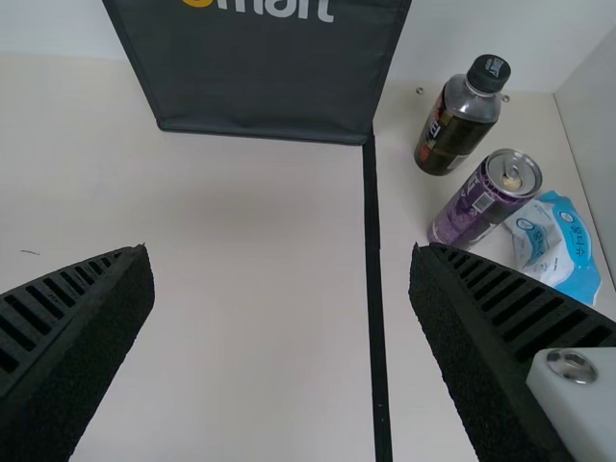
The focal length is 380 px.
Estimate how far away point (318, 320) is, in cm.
43.2
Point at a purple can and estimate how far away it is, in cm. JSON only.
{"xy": [486, 196], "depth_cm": 35.9}
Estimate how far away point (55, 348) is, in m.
0.07
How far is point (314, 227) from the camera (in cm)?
48.0
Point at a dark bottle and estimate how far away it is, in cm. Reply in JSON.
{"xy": [460, 120], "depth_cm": 43.0}
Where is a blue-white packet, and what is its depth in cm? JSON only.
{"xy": [553, 241], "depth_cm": 42.8}
